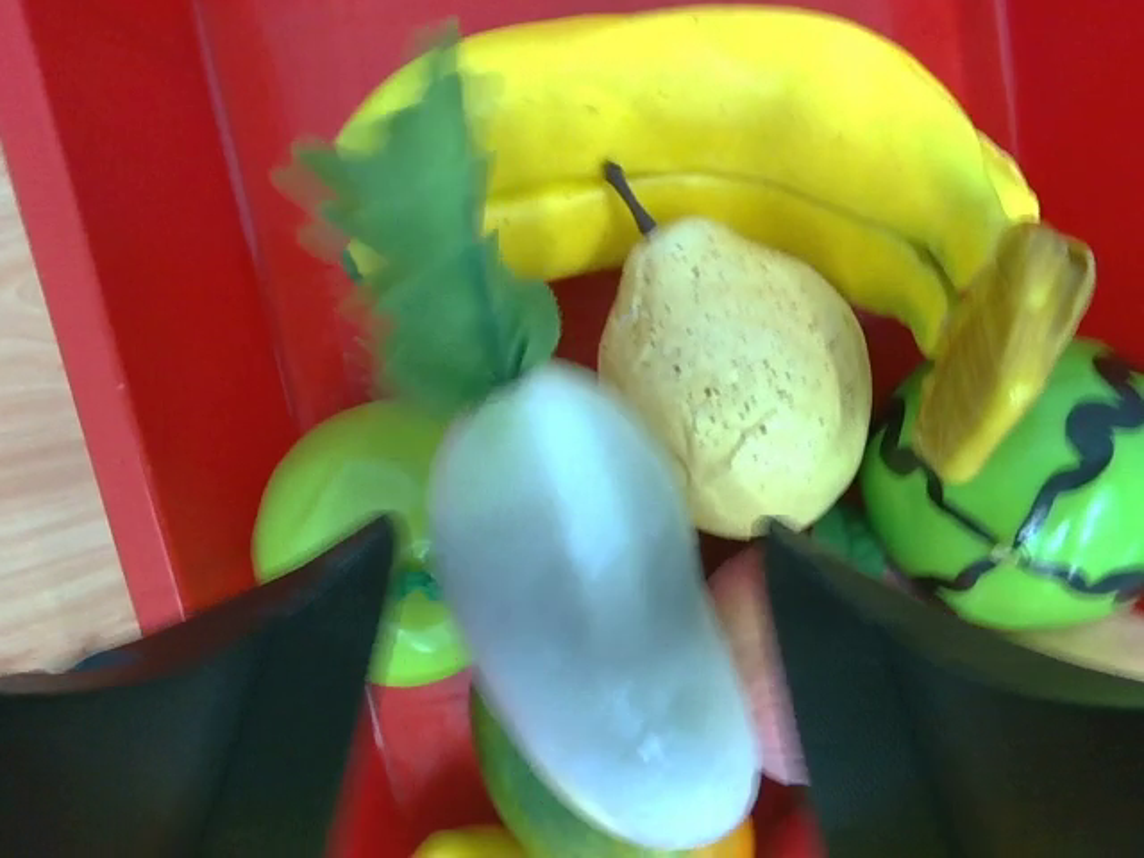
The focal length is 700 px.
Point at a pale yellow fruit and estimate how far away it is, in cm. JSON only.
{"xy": [737, 353], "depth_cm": 16.2}
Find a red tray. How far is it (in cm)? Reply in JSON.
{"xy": [149, 115], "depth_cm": 19.2}
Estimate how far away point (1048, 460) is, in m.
0.160
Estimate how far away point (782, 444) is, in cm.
16.5
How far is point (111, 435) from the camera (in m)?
0.164
